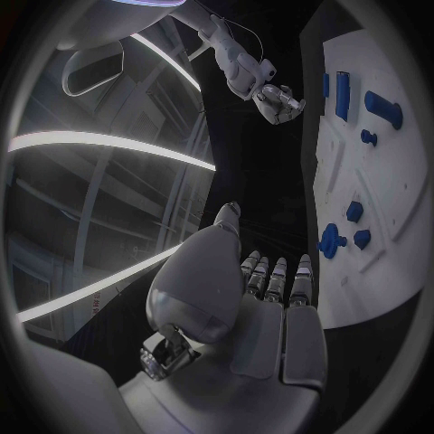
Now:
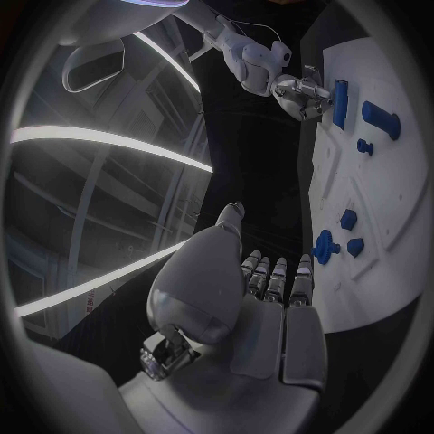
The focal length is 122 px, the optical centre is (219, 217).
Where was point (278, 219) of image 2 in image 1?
[282, 215]
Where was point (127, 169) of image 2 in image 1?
[129, 171]
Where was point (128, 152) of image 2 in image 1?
[131, 154]
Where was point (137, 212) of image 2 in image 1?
[141, 213]
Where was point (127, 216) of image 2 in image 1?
[131, 217]
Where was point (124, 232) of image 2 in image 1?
[128, 234]
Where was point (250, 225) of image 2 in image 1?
[254, 222]
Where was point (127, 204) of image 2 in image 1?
[131, 206]
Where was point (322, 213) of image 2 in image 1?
[327, 207]
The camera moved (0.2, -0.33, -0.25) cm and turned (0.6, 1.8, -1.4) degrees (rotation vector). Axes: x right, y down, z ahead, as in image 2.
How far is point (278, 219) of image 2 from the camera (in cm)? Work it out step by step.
Match in image 1: (282, 215)
Lens distortion: too large to triangulate
Depth by eye ≈ 108.6 cm
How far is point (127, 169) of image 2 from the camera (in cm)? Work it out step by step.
Match in image 1: (129, 171)
Lens distortion: too large to triangulate
Depth by eye ≈ 172.1 cm
